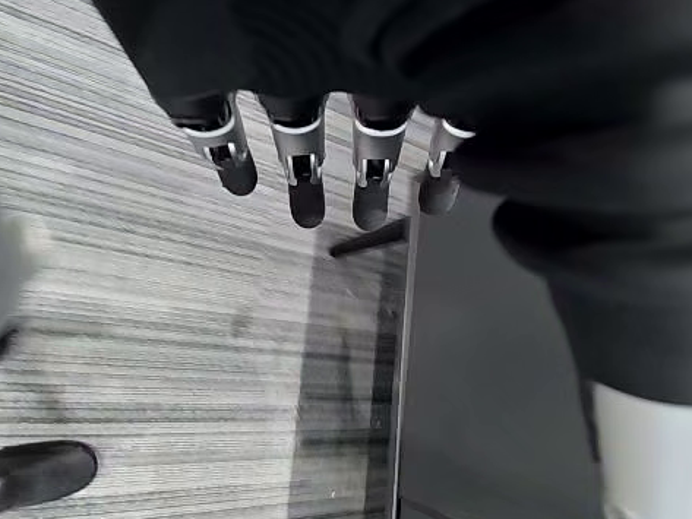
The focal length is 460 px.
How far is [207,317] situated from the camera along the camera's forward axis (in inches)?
25.62

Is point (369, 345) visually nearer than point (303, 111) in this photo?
No

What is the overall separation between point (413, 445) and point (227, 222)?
408mm

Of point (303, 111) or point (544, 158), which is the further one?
point (303, 111)

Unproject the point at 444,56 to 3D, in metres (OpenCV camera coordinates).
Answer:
(0.011, -0.023, 0.053)

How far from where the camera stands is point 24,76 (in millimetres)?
559

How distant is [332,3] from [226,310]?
647 mm

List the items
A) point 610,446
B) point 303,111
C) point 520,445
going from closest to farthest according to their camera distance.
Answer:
point 610,446
point 303,111
point 520,445

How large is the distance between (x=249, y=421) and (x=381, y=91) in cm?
67.4

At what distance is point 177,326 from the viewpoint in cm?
62.9

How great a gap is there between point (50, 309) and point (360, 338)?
0.45 meters

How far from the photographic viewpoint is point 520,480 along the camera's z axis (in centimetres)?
35.5

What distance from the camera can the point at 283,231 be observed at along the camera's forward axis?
0.72 metres

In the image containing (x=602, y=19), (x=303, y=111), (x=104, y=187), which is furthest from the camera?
(x=104, y=187)

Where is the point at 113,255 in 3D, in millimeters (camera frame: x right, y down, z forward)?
(-299, -5, 594)

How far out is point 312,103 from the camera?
0.441 ft

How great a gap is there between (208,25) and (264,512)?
74.3 cm

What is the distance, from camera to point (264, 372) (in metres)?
0.69

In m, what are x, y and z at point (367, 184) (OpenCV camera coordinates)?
(0.008, -0.029, 0.180)

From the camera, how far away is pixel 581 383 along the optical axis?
78 mm

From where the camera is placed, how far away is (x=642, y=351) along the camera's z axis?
0.06 meters

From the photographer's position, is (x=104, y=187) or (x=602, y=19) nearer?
(x=602, y=19)

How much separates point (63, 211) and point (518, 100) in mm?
632
